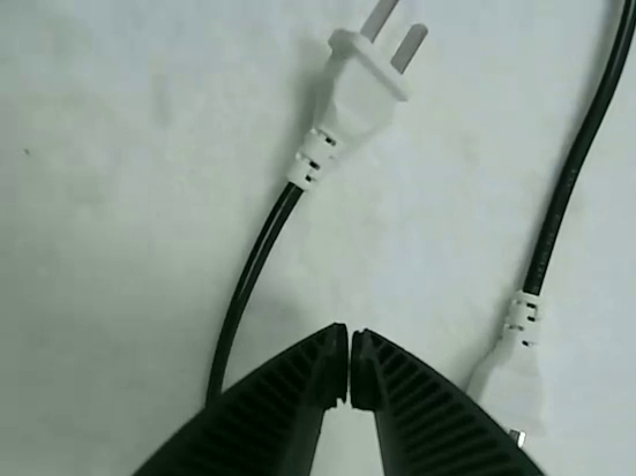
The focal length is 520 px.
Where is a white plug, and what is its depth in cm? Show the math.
Position in the image: (363, 85)
Edges: (320, 85), (393, 108)
Span in the image = √((393 - 320)² + (108 - 85)²) = 77 px
Physical span ≈ 2.0 cm
Depth = focal length · physical span / span in the image = 520 · 2.0 / 77 = 13.5 cm
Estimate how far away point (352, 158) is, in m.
0.15
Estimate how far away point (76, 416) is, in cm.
14.1
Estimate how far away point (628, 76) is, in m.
0.17
